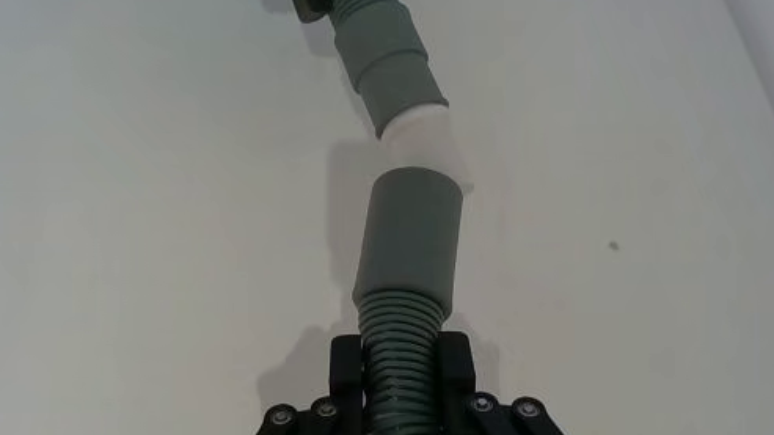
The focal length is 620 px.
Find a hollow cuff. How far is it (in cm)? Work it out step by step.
Position in the image: (416, 233)
Edges: (364, 231), (457, 245)
Span in the image = √((457 - 364)² + (245 - 231)²) = 94 px
Physical span ≈ 2.7 cm
Distance = focal length × physical span / span in the image = 620 × 2.7 / 94 = 17.8 cm
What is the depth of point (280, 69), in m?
0.253
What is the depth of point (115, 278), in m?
0.218
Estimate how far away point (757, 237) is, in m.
0.282
